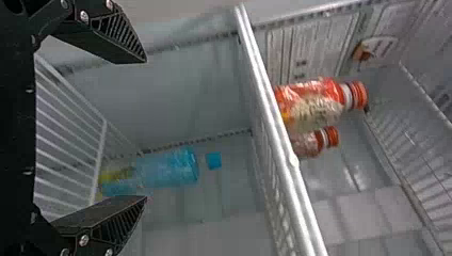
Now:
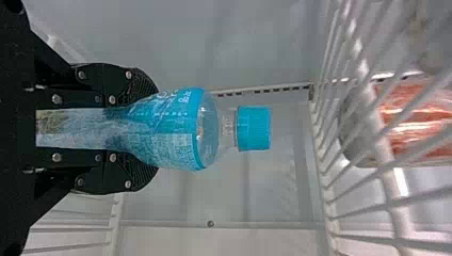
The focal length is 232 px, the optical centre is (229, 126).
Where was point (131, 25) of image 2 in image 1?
[148, 109]
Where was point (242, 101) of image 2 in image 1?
[212, 143]
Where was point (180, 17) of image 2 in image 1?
[175, 104]
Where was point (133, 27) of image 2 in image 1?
[149, 110]
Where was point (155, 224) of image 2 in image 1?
[164, 229]
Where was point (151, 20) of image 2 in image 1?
[160, 107]
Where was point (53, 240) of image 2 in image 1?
hidden
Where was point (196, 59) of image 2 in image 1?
[183, 122]
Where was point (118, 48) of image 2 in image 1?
[138, 121]
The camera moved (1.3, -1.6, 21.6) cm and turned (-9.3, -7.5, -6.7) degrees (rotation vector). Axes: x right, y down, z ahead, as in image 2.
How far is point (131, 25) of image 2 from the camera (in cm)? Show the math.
Match in image 1: (148, 109)
Lens distortion: small
With the camera's turn undone = (148, 109) rotated by (9.3, 7.5, 6.7) degrees = (184, 64)
Parallax in x = 184 − 131 = 53 px
Pixels from centre = 184 − 229 = -45 px
Depth = (focal length × move right − pixels from centre × move ahead) ÷ parallax = (232 × 1.3 − (-45) × 21.6) ÷ 53 = (301.6 − (-972)) ÷ 53 = 1273.6 ÷ 53 = 24.0 cm
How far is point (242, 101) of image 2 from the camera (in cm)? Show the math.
Match in image 1: (212, 143)
Lens distortion: small
With the camera's turn undone = (212, 143) rotated by (9.3, 7.5, 6.7) degrees = (243, 105)
Parallax in y = 105 − 101 = 4 px, too small to triangulate
Depth by eye ≈ 36.4 cm
